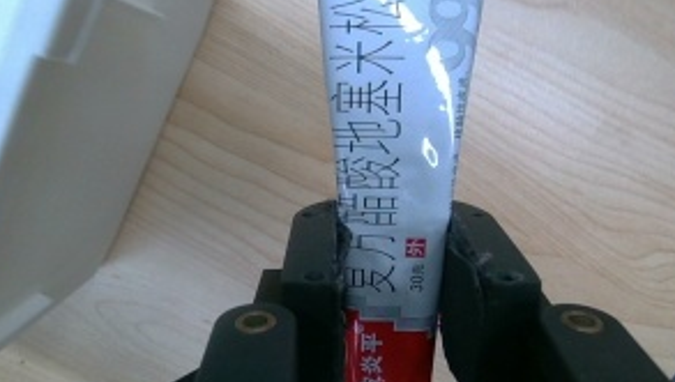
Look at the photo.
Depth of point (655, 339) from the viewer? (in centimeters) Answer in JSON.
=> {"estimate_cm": 24.0}
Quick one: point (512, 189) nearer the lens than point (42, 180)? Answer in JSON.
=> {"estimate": false}
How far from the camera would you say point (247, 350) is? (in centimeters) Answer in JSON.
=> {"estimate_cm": 6.5}
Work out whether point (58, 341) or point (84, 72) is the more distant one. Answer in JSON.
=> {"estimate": "point (58, 341)"}
